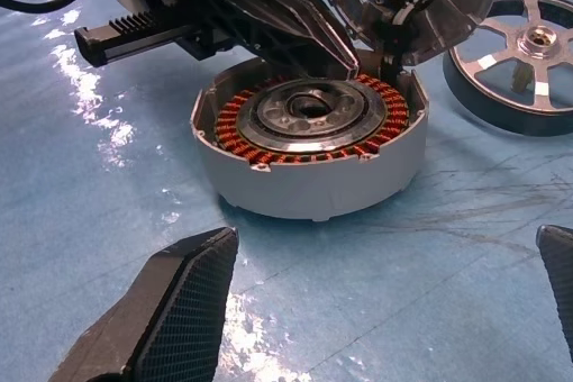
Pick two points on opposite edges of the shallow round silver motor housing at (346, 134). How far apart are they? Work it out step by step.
Real size ≈ 8.5 cm
Edges: (198, 146), (426, 129)
Size in pixels = √((426 − 198)² + (146 − 129)²) = 229 px
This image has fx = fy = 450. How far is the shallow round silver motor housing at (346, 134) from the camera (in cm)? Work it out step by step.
Depth = focal length × real size ÷ size in pixels = 450 × 8.5 ÷ 229 = 16.7 cm
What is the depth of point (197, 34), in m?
0.193
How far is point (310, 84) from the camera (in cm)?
19.4
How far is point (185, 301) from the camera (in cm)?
7.5
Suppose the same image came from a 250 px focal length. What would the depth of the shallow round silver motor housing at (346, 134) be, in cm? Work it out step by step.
Depth = focal length × real size ÷ size in pixels = 250 × 8.5 ÷ 229 = 9.3 cm
